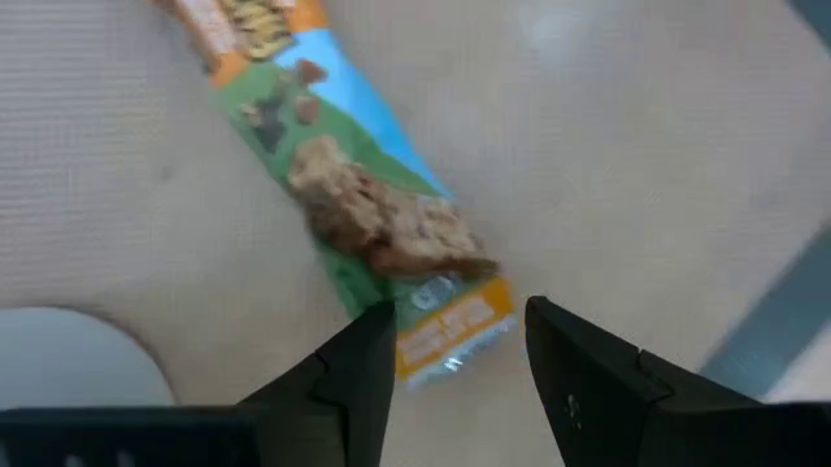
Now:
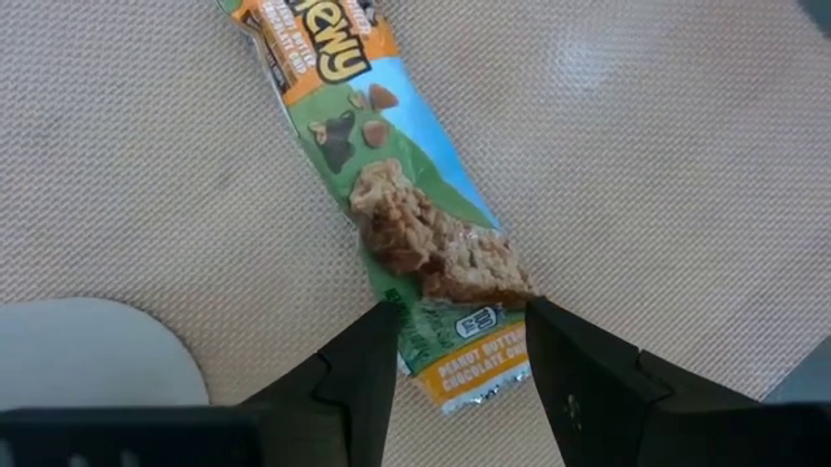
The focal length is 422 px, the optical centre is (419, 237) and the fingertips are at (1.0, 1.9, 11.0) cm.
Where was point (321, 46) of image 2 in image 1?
[241, 22]
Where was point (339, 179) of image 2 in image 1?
[276, 159]
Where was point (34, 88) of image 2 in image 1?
out of view
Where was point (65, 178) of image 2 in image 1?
out of view
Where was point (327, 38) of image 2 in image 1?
[247, 14]
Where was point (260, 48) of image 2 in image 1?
[181, 33]
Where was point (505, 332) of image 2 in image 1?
[464, 301]
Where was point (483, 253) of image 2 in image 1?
[431, 223]
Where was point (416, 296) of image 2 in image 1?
[366, 272]
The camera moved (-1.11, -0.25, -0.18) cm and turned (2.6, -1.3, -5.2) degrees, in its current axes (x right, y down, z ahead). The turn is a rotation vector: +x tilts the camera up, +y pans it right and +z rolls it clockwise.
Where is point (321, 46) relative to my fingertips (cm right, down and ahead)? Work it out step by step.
In image 1: (241, 22)
Lens distortion: small
With the camera's turn undone = (241, 22) rotated by (-2.6, 1.3, 5.2) degrees = (275, 33)
Disparity in x = 275 − 321 = -46 px
Pixels from centre = 275 − 419 = -144 px
Depth = (focal length × move right − pixels from centre × move ahead) / disparity = (422 × (-1.11) − (-144) × (-0.18)) / (-46) = (-468.42 − 25.92) / (-46) = -494.34 / (-46) = 10.7 cm
Right of the camera = (x − centre x) × depth / focal length = (321 − 419) × 10.7 / 422 = -2.5 cm
Down from the camera = (y − centre y) × depth / focal length = (46 − 237) × 10.7 / 422 = -4.8 cm
Offset = (right, down, depth) − fingertips = (-2.5, -4.8, 10.7) − (1.0, 1.9, 11.0) = (-3.5, -6.7, -0.3) cm
Between the fingers? no
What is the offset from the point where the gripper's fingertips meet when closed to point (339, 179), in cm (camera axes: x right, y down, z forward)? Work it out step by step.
In image 1: (276, 159)
Lens distortion: small
With the camera's turn undone = (276, 159) rotated by (-2.6, 1.3, 5.2) degrees = (294, 167)
Disparity in x = 294 − 339 = -45 px
Pixels from centre = 294 − 419 = -125 px
Depth = (focal length × move right − pixels from centre × move ahead) / disparity = (422 × (-1.11) − (-125) × (-0.18)) / (-45) = (-468.42 − 22.5) / (-45) = -490.92 / (-45) = 10.9 cm
Right of the camera = (x − centre x) × depth / focal length = (339 − 419) × 10.9 / 422 = -2.1 cm
Down from the camera = (y − centre y) × depth / focal length = (179 − 237) × 10.9 / 422 = -1.5 cm
Offset = (right, down, depth) − fingertips = (-2.1, -1.5, 10.9) − (1.0, 1.9, 11.0) = (-3.1, -3.4, -0.1) cm
Between the fingers? no
